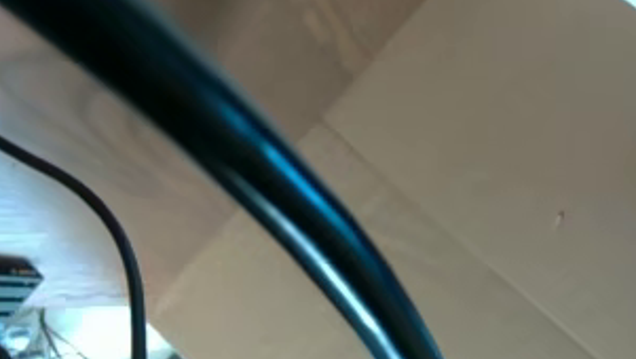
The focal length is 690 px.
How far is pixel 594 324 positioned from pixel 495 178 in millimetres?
242

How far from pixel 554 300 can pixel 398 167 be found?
0.956 feet

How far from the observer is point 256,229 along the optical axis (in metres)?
1.04

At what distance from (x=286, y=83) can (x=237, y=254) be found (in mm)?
294

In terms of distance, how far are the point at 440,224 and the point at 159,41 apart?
0.94m

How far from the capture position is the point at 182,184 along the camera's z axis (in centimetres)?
85.6

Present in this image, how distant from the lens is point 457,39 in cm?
102.5

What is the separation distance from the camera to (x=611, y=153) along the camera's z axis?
3.053 feet

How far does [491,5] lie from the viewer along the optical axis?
102.1cm

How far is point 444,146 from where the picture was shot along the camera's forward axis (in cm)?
99.7

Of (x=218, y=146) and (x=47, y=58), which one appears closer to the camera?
(x=218, y=146)

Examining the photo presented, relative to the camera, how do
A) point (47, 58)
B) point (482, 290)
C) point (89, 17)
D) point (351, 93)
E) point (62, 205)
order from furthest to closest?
point (351, 93)
point (482, 290)
point (62, 205)
point (47, 58)
point (89, 17)

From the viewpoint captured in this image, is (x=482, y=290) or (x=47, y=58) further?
(x=482, y=290)

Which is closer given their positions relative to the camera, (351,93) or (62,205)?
(62,205)

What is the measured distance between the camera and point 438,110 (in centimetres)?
101.1

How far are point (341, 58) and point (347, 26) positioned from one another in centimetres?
6.6

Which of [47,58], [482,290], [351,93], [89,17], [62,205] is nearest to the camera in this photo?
[89,17]

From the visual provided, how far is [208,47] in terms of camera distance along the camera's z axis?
69.4 cm

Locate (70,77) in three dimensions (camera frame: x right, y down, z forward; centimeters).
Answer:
(-19.8, -8.1, 57.4)

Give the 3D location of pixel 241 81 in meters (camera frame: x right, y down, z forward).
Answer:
(-0.084, -0.109, 0.793)

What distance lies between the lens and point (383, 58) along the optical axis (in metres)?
1.05

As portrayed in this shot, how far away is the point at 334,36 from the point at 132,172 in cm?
31.9

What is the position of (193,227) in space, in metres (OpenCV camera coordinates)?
(-0.171, 0.068, 0.965)
